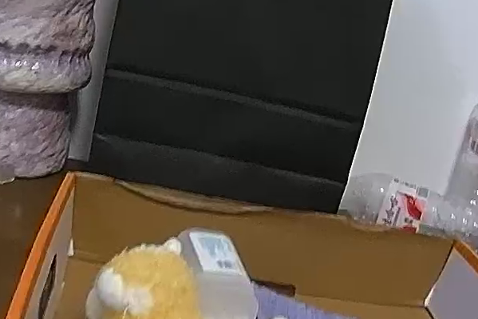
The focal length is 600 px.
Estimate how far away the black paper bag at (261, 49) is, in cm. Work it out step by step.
Real span: about 24.8 cm
Opposite edges: (116, 17), (374, 75)
Apparent span = sqrt((374 - 116)^2 + (75 - 17)^2) = 264 px
Depth = focal length * real span / apparent span = 600 * 24.8 / 264 = 56.4 cm
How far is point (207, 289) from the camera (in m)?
0.345
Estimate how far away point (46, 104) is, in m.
0.585
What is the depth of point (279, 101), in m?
0.552
